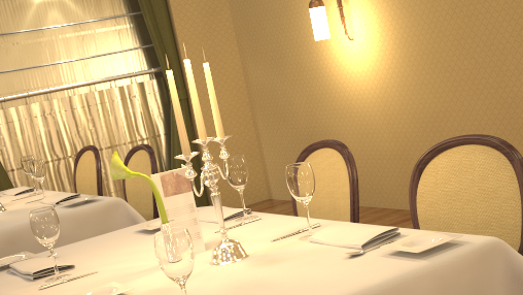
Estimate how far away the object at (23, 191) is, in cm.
565.2
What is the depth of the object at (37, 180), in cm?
497.4
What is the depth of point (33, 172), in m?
5.364
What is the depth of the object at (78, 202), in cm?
458.4
